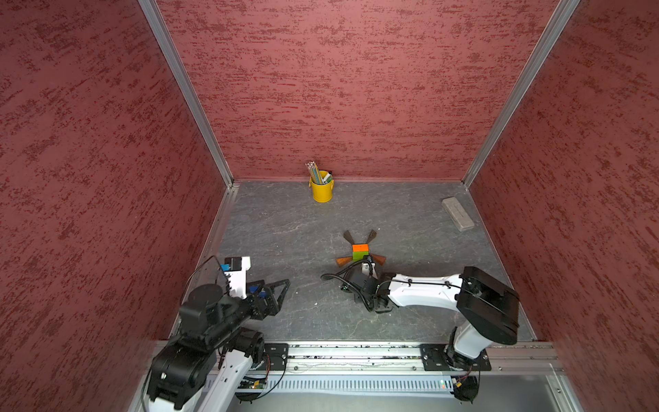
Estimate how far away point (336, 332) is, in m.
0.80
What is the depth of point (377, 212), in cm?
111.9
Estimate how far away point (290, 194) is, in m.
1.19
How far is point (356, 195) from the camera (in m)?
1.18
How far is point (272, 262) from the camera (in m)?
0.96
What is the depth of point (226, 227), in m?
1.06
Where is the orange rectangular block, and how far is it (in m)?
(356, 247), 0.970 m
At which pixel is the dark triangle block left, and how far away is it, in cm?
(347, 235), 101.3 cm
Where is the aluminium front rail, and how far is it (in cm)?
(303, 357), 76.5 cm
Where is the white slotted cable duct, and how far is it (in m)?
(440, 382), 0.717 m
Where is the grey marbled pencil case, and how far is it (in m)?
(454, 210), 1.086 m
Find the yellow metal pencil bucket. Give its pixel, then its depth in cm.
(322, 193), 111.9 cm
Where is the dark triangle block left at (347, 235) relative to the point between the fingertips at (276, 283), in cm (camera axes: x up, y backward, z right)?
7.7, -37.6, 19.7
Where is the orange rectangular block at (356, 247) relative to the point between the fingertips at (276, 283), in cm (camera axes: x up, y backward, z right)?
3.3, -33.2, 23.0
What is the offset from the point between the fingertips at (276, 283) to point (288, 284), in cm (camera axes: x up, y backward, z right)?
0.6, 3.2, 3.8
